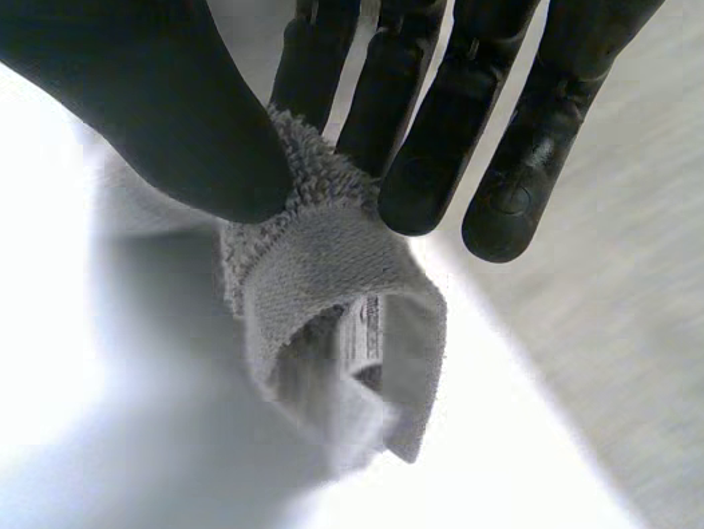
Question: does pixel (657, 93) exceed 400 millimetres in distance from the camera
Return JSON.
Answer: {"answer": true}

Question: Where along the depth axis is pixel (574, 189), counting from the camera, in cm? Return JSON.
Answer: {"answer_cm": 61.0}

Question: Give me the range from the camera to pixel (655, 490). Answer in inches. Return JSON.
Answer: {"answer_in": 22.7}

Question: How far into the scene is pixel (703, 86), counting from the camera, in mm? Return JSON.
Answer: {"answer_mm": 535}

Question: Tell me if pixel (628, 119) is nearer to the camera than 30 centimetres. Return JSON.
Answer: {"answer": false}

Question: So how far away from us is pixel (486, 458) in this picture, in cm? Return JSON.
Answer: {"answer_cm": 45.6}

